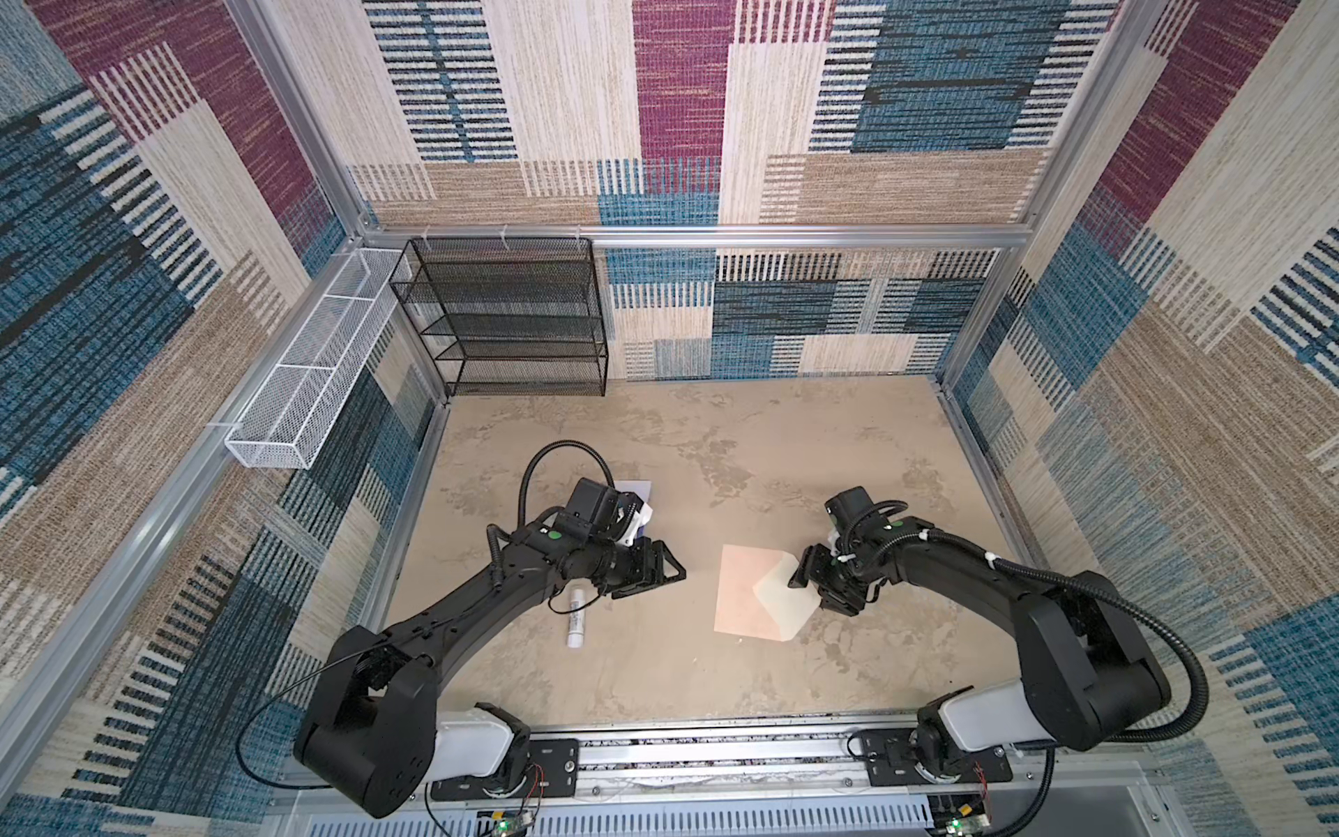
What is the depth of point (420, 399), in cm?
118.4
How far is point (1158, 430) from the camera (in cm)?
72.3
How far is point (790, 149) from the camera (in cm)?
86.3
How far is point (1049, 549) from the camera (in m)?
0.95
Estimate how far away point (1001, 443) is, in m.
1.08
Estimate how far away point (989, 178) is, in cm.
90.3
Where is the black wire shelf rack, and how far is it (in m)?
(498, 315), 1.117 m
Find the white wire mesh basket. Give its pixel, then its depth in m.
(287, 421), 0.716 m
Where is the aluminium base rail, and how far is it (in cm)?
(858, 776), 74.7 cm
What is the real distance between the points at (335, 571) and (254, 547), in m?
0.18
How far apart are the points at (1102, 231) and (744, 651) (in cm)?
85.4
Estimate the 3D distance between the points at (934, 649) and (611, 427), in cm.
73.1
